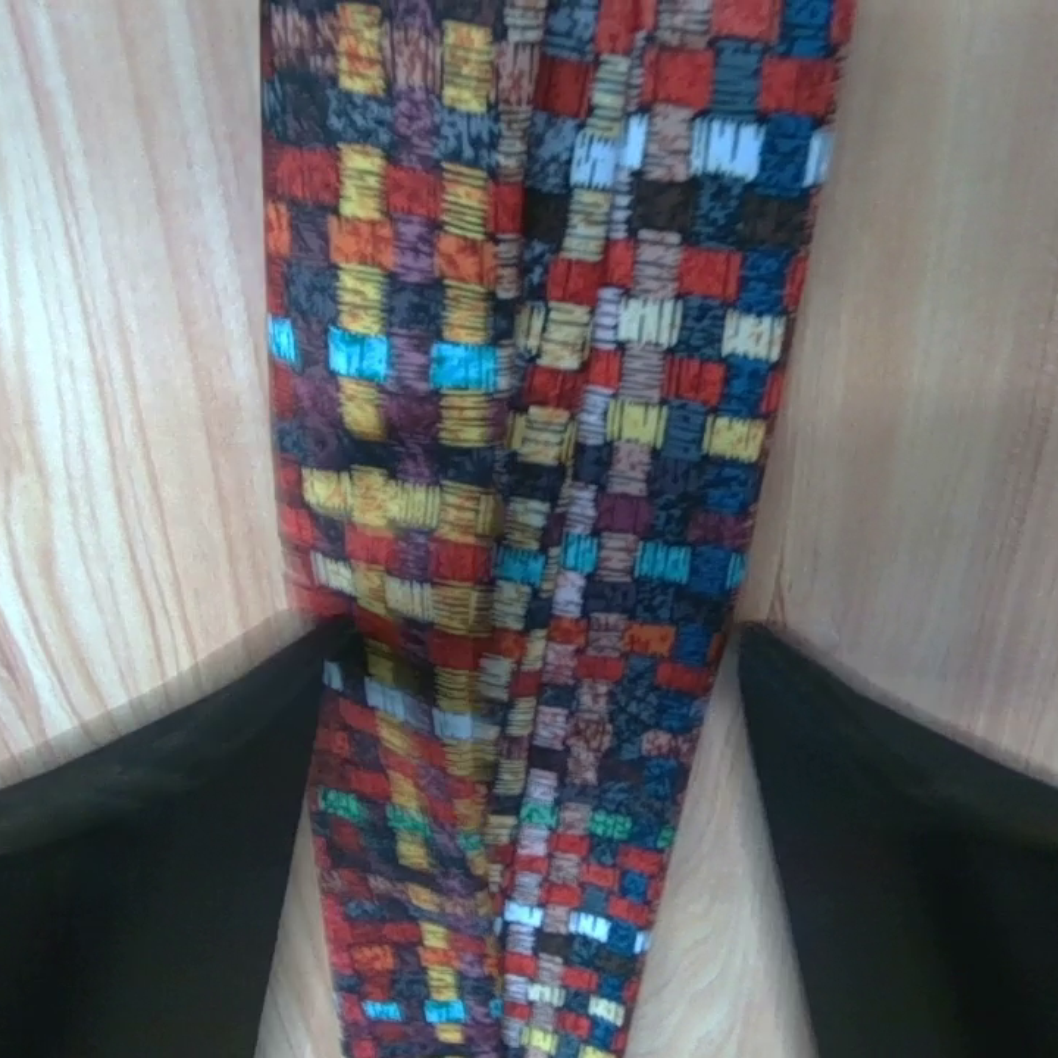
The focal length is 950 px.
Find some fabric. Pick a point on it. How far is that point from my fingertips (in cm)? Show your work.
Where the fingertips would meet: at (535, 635), depth ≈ 14.9 cm
Fabric: at (547, 159), depth ≈ 11.1 cm
Ahead = object depth - fingertip depth = 11.1 - 14.9 = -3.8 cm
Right of the fingertips ≈ 0.2 cm
Down from the fingertips ≈ -6.0 cm
Distance = sqrt(ahead^2 + right^2 + down^2) = sqrt((-3.8)^2 + 0.2^2 + (-6.0)^2) = 7.1 cm
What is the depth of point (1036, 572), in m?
0.142
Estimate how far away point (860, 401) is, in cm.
13.0
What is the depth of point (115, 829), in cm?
6.7
